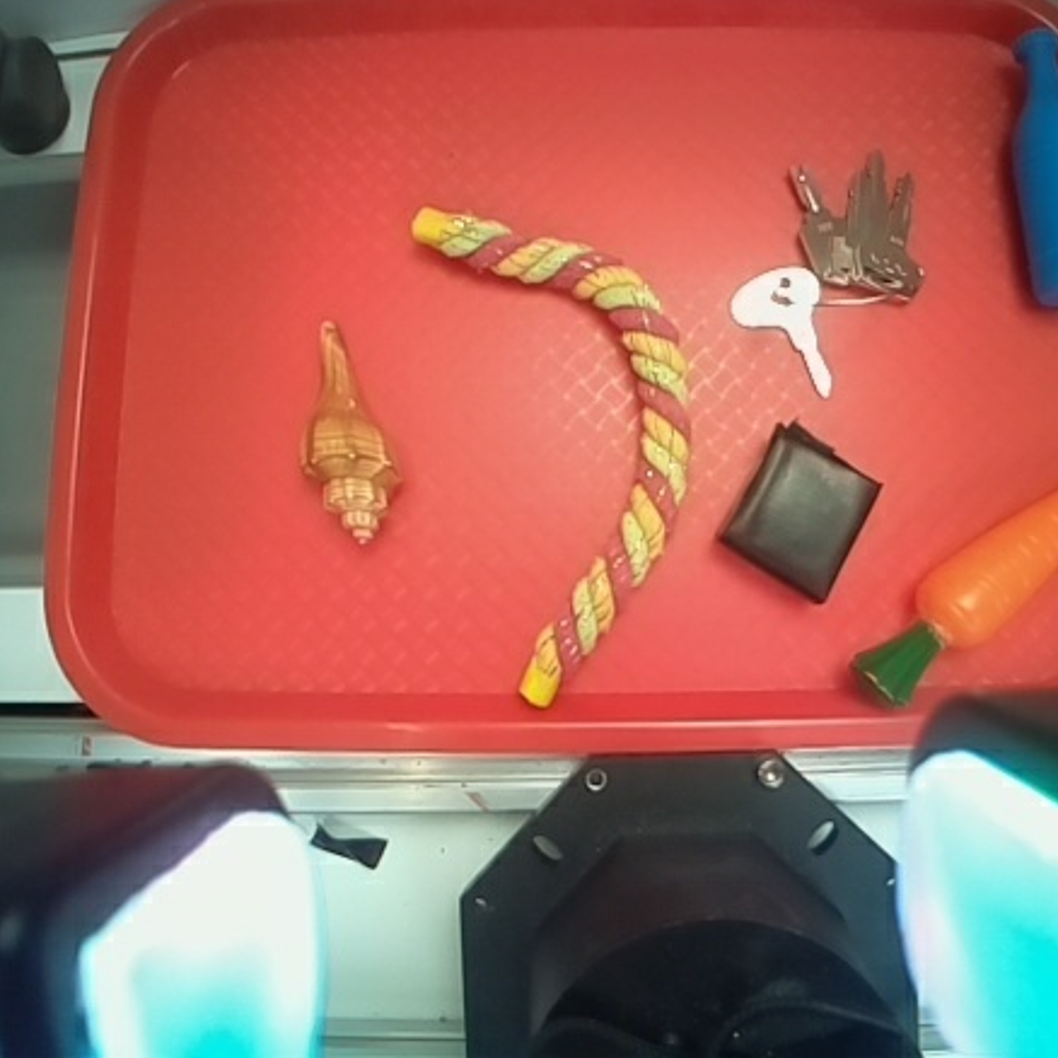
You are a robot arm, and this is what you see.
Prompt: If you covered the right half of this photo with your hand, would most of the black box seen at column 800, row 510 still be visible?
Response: no

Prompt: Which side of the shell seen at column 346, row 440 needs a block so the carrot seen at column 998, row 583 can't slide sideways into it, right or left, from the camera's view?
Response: right

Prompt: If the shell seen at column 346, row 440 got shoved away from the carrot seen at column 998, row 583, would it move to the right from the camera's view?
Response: no

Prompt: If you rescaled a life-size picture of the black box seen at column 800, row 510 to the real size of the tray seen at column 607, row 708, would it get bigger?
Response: yes

